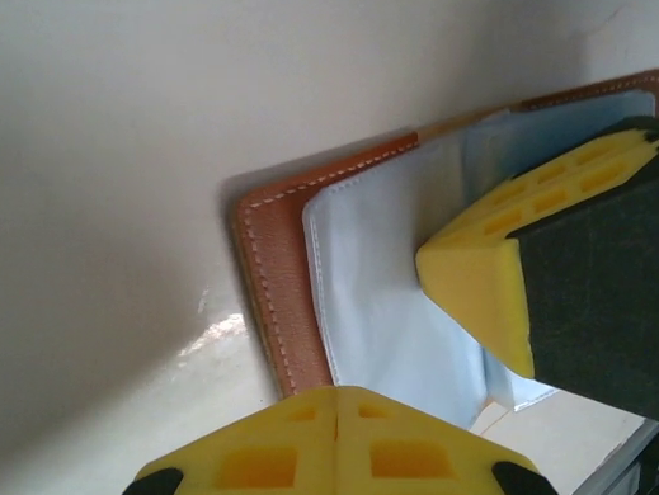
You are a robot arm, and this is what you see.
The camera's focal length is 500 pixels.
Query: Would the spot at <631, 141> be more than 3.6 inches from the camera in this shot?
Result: yes
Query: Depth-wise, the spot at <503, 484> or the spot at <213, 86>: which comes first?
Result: Going with the spot at <503, 484>.
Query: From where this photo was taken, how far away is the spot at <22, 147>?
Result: 3.2 inches, roughly.
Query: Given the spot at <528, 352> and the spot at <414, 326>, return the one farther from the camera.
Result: Looks like the spot at <414, 326>.
